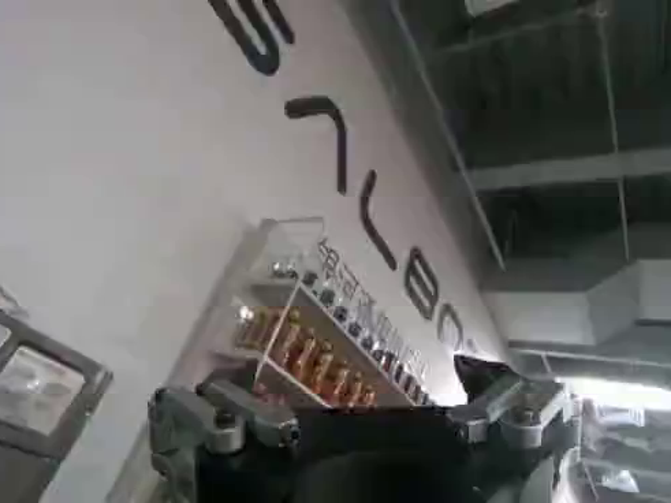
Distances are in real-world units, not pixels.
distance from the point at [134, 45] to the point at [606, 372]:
3729 millimeters.
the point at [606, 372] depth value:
3420 millimeters.
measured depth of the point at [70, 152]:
1065 millimeters.
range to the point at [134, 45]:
1213 millimeters.
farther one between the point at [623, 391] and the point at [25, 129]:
The point at [623, 391].
